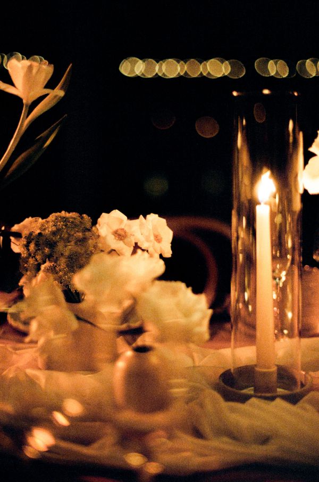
What's the extra depth of the dried brown flower cluster at <59, 247> beyond the small ceramic vase at <142, 380> (inches)? Roughly is fine. Just the number. -> 7
Looking at this photo, what's the depth of the lit candle (inches)? Roughly is fine. Just the number. -> 33
What's the spatial distance between the small ceramic vase at <142, 380> and the white flower blossom at <116, 279> (inches)? Roughly is fine. Just the number. -> 4
what depth is pixel <311, 313> at
In inches, please. Roughly is fine. Just the number. -> 43
Estimate how far from the lens the tall cylindrical glass vase at <267, 244> is. In inches, please. Roughly is fine. Just the number. -> 33
Distance from pixel <172, 337> to the tall cylindrical glass vase at <267, 244> (inches)? Roughly is fine. Just the number. -> 6
